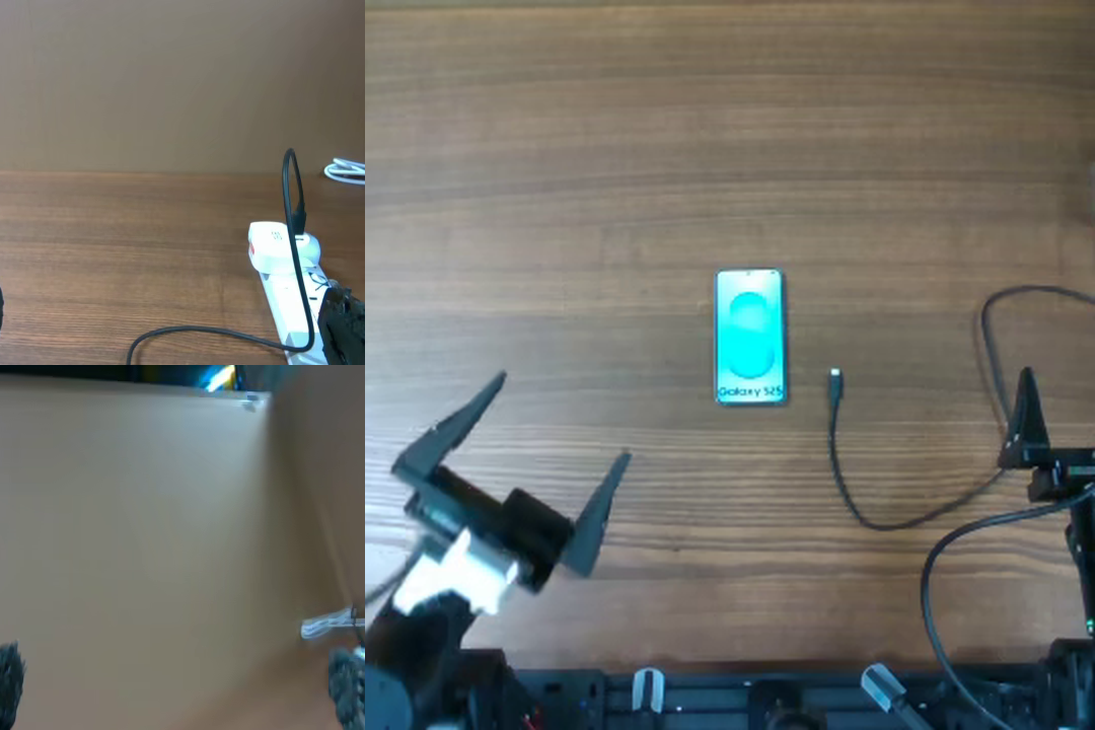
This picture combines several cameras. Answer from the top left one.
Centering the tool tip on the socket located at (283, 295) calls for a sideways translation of 118 mm right.
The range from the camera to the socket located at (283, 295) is 321 mm.
